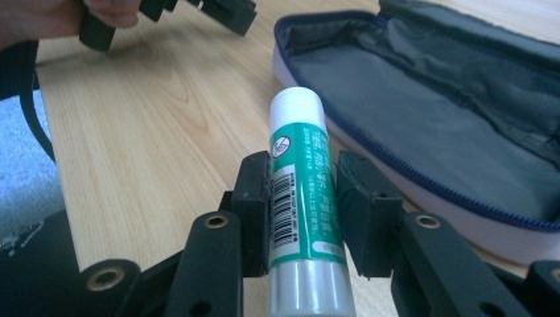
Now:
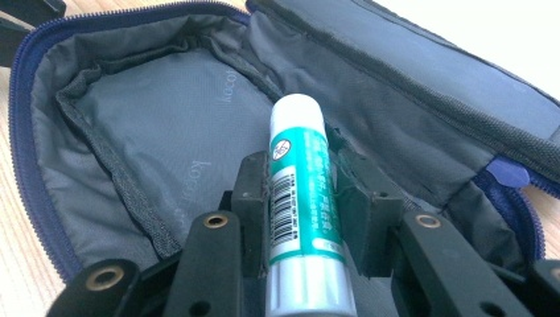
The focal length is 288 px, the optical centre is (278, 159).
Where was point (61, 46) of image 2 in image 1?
[285, 32]
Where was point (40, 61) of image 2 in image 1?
[277, 37]
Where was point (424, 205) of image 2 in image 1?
[536, 136]
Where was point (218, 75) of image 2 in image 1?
[366, 59]
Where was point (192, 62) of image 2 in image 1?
[346, 51]
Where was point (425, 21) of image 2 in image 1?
[515, 30]
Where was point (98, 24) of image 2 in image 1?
[304, 20]
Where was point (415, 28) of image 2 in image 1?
[510, 32]
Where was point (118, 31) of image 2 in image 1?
[311, 25]
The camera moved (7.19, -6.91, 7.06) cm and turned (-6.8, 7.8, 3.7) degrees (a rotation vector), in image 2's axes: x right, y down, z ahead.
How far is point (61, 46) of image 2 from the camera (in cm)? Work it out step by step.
In image 1: (285, 32)
Lens distortion: small
Corrected for the turn = (285, 32) rotated by (6.8, -7.8, -3.7) degrees = (235, -11)
Shift in x = 235 − 61 = 174 px
Pixels from centre = 235 − 278 = -43 px
Depth = (focal length × move right − pixels from centre × move ahead) / shift = (288 × 7.19 − (-43) × 7.06) / 174 = (2070.72 − (-303.58)) / 174 = 2374.3 / 174 = 13.6 cm
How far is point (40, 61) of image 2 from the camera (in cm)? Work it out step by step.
In image 1: (277, 37)
Lens distortion: small
Corrected for the turn = (277, 37) rotated by (6.8, -7.8, -3.7) degrees = (227, -6)
Shift in x = 227 − 40 = 187 px
Pixels from centre = 227 − 278 = -51 px
Depth = (focal length × move right − pixels from centre × move ahead) / shift = (288 × 7.19 − (-51) × 7.06) / 187 = (2070.72 − (-360.06)) / 187 = 2430.78 / 187 = 13.0 cm
